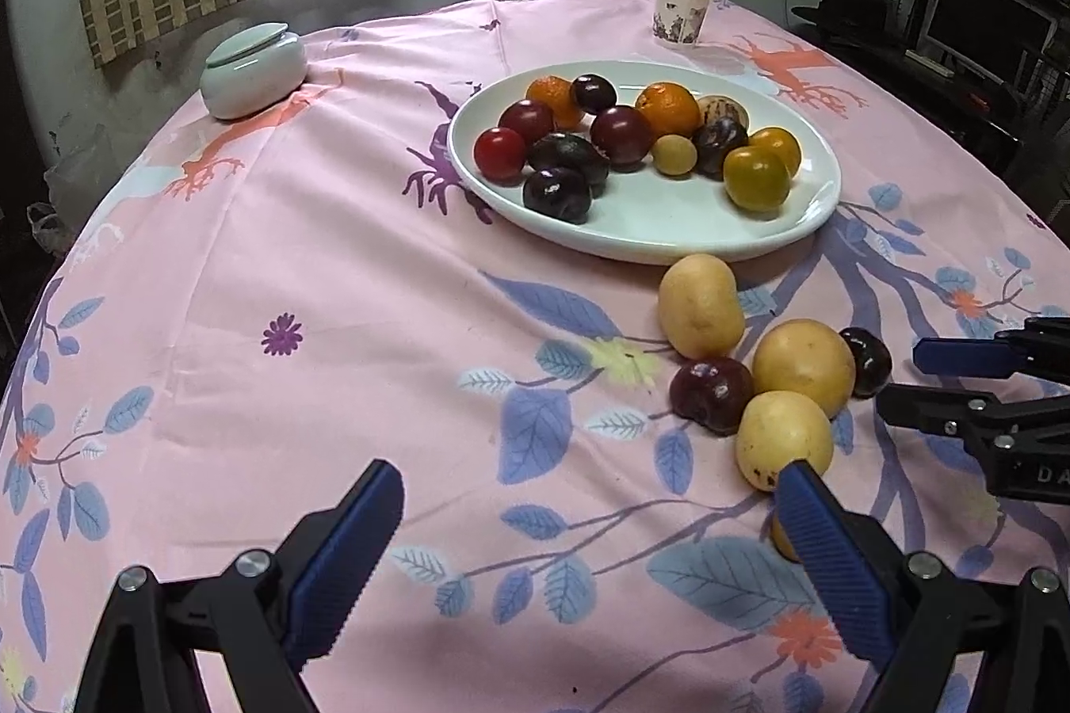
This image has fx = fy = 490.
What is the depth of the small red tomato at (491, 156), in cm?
28.3
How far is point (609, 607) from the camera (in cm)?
14.3
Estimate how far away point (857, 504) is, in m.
0.164
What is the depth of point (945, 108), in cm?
79.0
